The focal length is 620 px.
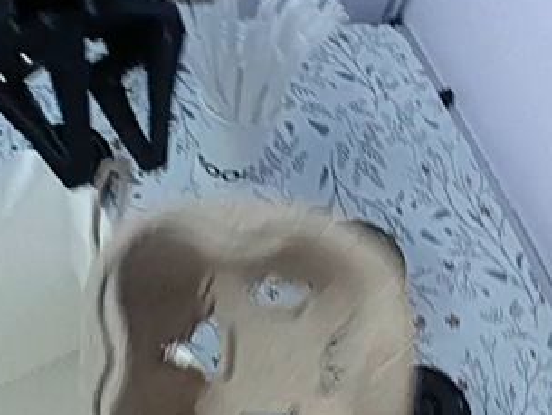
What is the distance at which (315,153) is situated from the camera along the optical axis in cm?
73.7

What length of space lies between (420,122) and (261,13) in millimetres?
340

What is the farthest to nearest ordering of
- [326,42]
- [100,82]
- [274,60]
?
[326,42], [274,60], [100,82]

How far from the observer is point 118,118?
32.1cm

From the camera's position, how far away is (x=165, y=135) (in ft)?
1.038

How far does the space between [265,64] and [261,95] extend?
0.099 feet

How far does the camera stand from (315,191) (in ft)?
2.302

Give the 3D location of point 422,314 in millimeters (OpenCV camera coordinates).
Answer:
(153, 113, 628)

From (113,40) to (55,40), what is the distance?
0.224 feet

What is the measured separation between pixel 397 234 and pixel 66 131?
48.8cm

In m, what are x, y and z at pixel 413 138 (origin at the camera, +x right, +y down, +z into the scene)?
(0.181, -0.089, 0.794)

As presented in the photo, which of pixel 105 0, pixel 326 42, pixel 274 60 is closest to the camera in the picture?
pixel 105 0

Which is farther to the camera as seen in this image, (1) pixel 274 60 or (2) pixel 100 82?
(1) pixel 274 60

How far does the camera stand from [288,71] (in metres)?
0.574

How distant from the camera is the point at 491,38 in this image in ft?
2.565

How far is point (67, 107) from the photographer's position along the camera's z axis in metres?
0.260

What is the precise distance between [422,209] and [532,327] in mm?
191

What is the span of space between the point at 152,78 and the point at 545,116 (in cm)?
55.6

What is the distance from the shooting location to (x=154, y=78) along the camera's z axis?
0.311 meters

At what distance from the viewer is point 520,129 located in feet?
2.447

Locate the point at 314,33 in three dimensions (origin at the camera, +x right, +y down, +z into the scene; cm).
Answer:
(3.5, -16.0, 55.2)
